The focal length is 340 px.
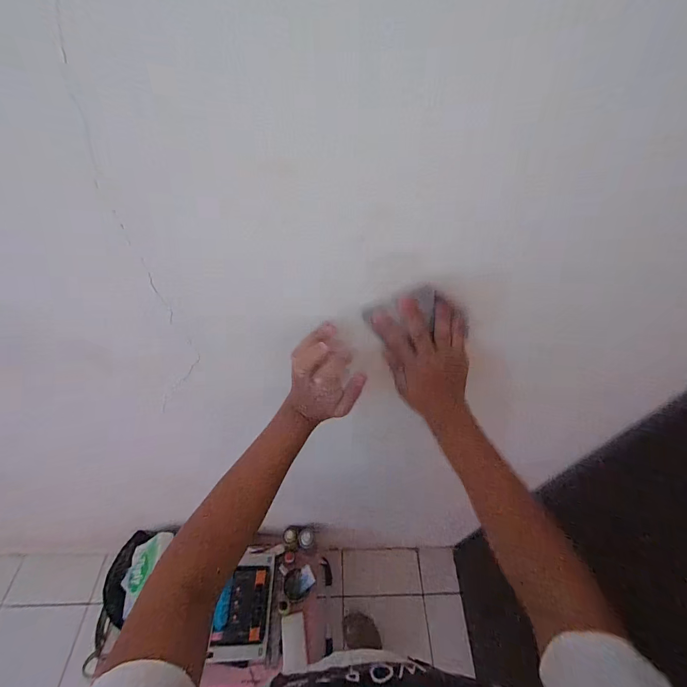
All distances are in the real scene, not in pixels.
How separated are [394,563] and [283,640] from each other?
57.1cm

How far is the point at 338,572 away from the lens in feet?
4.59

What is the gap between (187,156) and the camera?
50.6 centimetres

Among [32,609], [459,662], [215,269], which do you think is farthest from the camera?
[32,609]

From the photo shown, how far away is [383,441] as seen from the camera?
5.448ft

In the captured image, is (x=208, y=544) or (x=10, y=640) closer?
(x=208, y=544)

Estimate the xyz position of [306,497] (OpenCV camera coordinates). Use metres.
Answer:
(-0.167, 0.689, 1.524)

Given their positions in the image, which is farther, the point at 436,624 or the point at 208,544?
the point at 436,624

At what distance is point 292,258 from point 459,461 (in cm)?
45.9

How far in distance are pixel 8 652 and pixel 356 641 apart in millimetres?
1330

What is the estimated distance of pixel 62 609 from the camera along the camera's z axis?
146.5cm

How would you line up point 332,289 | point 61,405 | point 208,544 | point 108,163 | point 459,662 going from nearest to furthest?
point 208,544 → point 108,163 → point 332,289 → point 61,405 → point 459,662

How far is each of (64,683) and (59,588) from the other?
362mm

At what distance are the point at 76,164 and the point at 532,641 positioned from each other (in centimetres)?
68.3

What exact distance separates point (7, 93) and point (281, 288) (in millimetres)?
415

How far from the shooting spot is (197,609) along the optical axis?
324 mm

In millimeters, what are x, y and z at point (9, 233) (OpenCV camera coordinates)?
(-285, -94, 292)

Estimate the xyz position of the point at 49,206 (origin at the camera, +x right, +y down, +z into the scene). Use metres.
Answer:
(-0.290, -0.135, 0.337)

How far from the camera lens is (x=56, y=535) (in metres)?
1.46

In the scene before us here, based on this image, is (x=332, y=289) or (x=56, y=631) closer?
(x=332, y=289)

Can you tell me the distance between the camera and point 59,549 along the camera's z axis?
1.46 m

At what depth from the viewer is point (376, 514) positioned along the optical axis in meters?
1.54

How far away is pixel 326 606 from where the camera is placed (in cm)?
133.1
